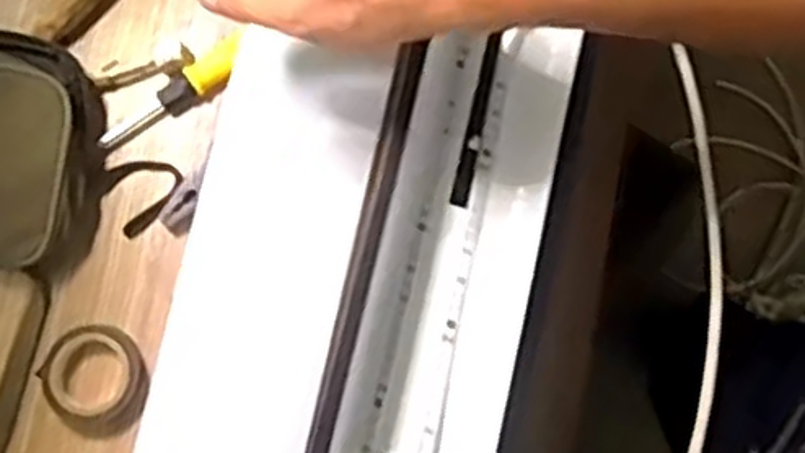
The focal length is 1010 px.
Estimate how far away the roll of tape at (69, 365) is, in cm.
58.6
